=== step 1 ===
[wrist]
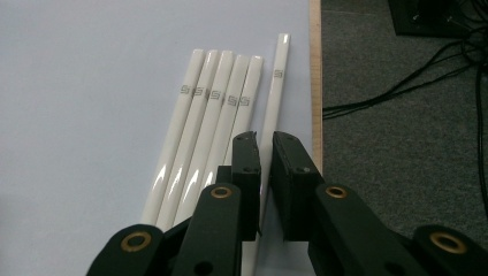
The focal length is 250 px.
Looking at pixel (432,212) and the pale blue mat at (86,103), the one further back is pixel (432,212).
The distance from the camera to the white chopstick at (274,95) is 5.3 in.
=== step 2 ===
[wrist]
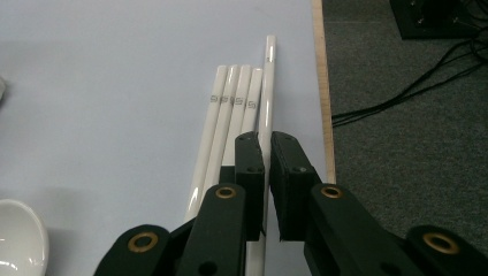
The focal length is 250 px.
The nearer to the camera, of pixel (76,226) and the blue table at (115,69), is pixel (76,226).
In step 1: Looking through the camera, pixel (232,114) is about 4.9 in away.
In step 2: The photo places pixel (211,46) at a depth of 7.6 in.
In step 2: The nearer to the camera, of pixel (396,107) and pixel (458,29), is pixel (396,107).
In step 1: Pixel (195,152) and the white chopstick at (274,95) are 2.1 in apart.
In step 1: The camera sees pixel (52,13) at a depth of 6.8 in.
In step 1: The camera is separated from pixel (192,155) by 4.5 in.
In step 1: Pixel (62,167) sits 4.7 in from the camera.
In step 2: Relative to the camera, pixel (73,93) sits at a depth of 7.2 in.
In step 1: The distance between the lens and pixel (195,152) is 4.5 in.
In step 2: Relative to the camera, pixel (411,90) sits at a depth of 38.9 in.
